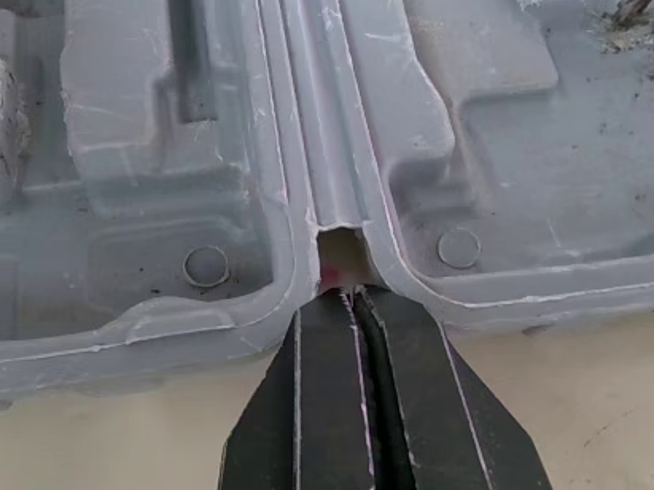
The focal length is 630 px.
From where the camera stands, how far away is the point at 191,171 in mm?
110

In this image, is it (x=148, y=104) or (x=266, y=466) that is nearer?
(x=266, y=466)

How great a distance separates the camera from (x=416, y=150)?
10.9cm

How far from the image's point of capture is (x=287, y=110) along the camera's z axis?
0.357 feet

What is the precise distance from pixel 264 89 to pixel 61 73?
1.48 inches

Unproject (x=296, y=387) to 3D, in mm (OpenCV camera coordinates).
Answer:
(-3, 16, 68)

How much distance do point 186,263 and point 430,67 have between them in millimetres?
62

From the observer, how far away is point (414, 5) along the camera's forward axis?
0.440ft

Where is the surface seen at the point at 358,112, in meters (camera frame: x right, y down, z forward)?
(0.005, -0.022, 0.107)

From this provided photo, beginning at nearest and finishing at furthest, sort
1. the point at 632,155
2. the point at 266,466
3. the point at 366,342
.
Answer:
the point at 266,466 < the point at 366,342 < the point at 632,155

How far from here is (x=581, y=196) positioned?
0.402 feet

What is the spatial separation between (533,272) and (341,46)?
53 millimetres

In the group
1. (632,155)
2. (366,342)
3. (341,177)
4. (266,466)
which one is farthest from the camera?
(632,155)

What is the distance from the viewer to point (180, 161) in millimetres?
110

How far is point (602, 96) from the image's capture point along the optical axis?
0.435 feet

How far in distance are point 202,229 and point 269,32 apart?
0.040m

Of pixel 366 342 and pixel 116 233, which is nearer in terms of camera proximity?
pixel 366 342

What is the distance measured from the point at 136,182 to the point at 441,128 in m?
0.054

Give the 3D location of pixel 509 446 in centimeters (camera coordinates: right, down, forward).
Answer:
(1.8, 2.0, 6.3)

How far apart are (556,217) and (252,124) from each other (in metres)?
0.059

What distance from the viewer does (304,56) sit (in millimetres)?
116

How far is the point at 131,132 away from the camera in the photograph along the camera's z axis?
10.8 cm

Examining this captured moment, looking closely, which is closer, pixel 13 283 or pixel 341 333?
pixel 341 333
